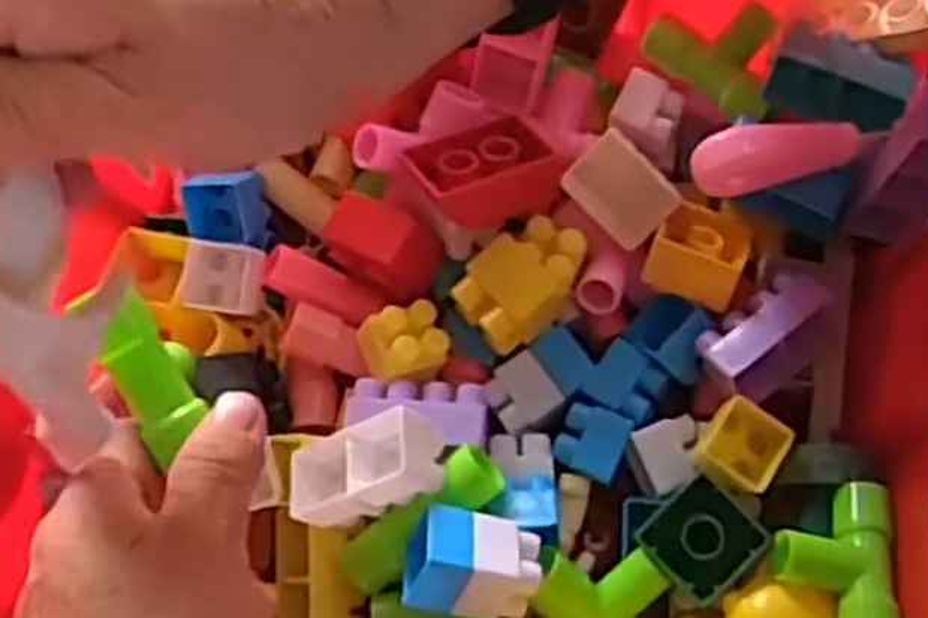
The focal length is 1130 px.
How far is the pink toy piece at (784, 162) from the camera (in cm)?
36.5
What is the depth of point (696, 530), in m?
0.359
